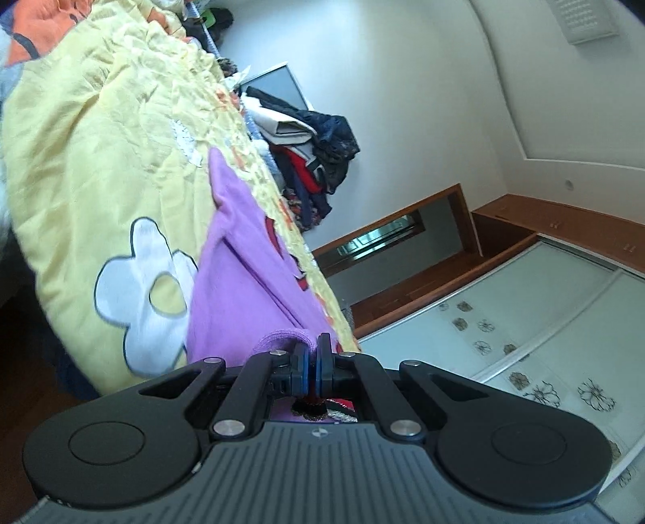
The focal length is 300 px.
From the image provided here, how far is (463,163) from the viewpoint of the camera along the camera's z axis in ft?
8.745

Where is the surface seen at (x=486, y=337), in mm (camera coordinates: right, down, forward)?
(862, 340, 1368)

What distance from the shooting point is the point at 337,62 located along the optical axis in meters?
2.321

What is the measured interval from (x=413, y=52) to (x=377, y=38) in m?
0.372

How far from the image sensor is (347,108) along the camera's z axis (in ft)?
8.090

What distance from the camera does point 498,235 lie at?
8.181 feet

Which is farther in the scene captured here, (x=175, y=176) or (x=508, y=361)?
(x=508, y=361)

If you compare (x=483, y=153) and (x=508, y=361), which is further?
(x=483, y=153)

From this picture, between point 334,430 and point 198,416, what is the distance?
0.124 ft

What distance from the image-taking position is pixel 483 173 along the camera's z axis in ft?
8.903

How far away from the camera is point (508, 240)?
7.637 feet

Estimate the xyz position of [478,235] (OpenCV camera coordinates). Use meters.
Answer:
(1.683, -0.387, 2.879)

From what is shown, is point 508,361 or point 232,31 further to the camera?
point 232,31

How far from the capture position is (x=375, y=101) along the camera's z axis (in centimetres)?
245.1

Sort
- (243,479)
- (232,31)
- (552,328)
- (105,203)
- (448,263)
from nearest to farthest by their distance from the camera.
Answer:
(243,479)
(105,203)
(552,328)
(232,31)
(448,263)

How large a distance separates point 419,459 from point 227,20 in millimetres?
3208

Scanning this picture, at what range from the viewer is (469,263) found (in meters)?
2.894

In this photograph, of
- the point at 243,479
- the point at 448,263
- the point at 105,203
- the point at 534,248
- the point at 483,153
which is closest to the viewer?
the point at 243,479

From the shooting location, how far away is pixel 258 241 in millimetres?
414

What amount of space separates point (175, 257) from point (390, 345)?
170.5cm

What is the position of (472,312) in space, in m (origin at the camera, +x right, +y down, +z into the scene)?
(0.903, 0.238, 1.612)

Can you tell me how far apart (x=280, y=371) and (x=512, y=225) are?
2709mm

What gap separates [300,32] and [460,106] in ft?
5.689
